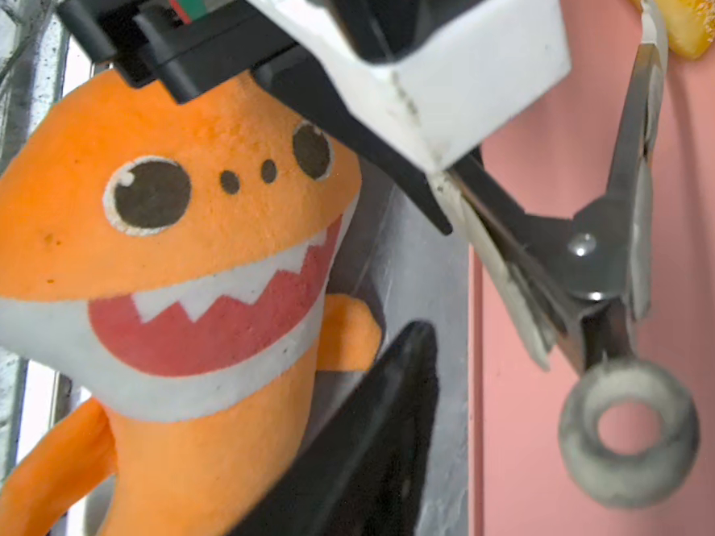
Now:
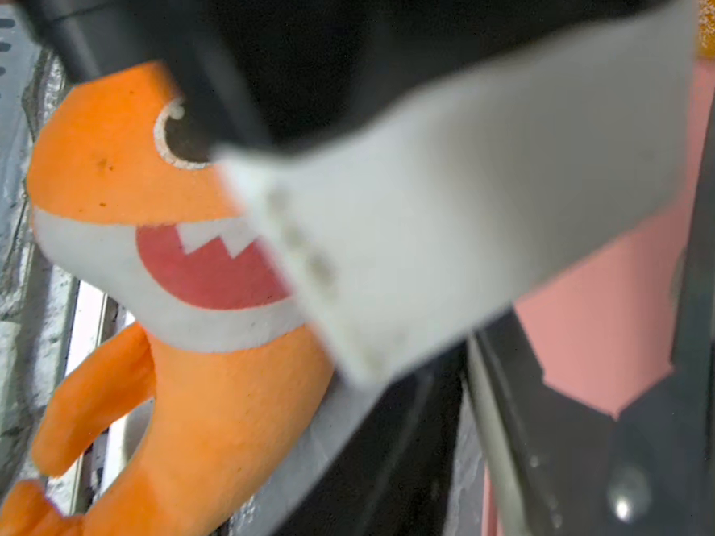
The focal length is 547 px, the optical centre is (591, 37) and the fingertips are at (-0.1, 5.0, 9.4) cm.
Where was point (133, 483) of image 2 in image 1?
out of view
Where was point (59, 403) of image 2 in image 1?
[11, 492]
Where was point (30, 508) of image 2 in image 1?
out of view
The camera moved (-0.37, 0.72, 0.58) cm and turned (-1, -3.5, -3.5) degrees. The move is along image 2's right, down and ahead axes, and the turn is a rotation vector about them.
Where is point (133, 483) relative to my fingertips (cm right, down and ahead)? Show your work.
Match in image 1: out of view, so can't triangulate
Depth by eye: about 20.5 cm
Right of the camera: about -17.4 cm
Down from the camera: about 15.7 cm
Offset = (right, down, depth) - fingertips = (-17.4, 15.7, 20.5) - (-0.1, 5.0, 9.4) = (-17.3, 10.7, 11.1) cm
Between the fingers? no
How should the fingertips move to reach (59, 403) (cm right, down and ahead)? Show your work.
Match in image 1: (11, 492)
Lens distortion: small, but non-square pixels can throw off triangulation
Depth by eye: about 18.6 cm
Right of the camera: about -18.3 cm
Down from the camera: about 11.7 cm
Offset = (right, down, depth) - fingertips = (-18.3, 11.7, 18.6) - (-0.1, 5.0, 9.4) = (-18.2, 6.7, 9.2) cm
Between the fingers? no
